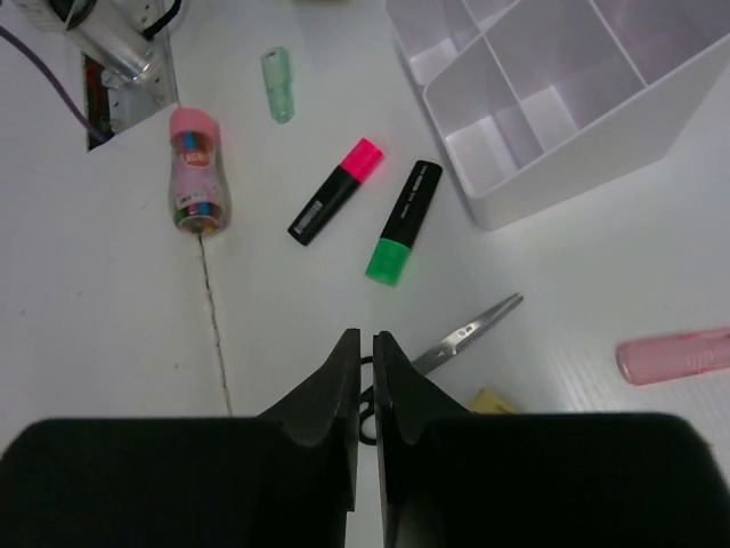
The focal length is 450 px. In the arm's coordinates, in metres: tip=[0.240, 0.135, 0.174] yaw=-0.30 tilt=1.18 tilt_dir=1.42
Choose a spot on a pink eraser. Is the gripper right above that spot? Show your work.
Pink eraser: at (673, 354)
Going straight down, the gripper lands at: (458, 381)
Offset right in the image ≈ 0.134 m
Offset up in the image ≈ 0.010 m
Image right, in the arm's axes = (cos(yaw), sin(yaw)) = (cos(-0.30), sin(-0.30)) = (0.955, -0.296)
Image up, in the arm's axes = (-sin(yaw), cos(yaw)) = (0.296, 0.955)
Move = offset right · image right + offset up · image up = 0.134 · (0.955, -0.296) + 0.010 · (0.296, 0.955) = (0.131, -0.030) m
New position = tip + move = (0.240, 0.135) + (0.131, -0.030) = (0.371, 0.105) m
Distance to move = √(0.131² + (-0.030)²) = 0.134 m
Lined up (within 0.02 m)? 0.134 ≥ 0.02, so no
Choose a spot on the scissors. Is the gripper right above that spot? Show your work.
Scissors: at (462, 335)
Going straight down, the gripper lands at: (458, 381)
Offset right in the image ≈ 0.006 m
Offset up in the image ≈ 0.032 m
Image right, in the arm's axes = (cos(yaw), sin(yaw)) = (cos(-0.30), sin(-0.30)) = (0.955, -0.296)
Image up, in the arm's axes = (-sin(yaw), cos(yaw)) = (0.296, 0.955)
Move = offset right · image right + offset up · image up = 0.006 · (0.955, -0.296) + 0.032 · (0.296, 0.955) = (0.015, 0.029) m
New position = tip + move = (0.240, 0.135) + (0.015, 0.029) = (0.255, 0.164) m
Distance to move = √(0.015² + 0.029²) = 0.033 m
Lined up (within 0.02 m)? 0.033 ≥ 0.02, so no
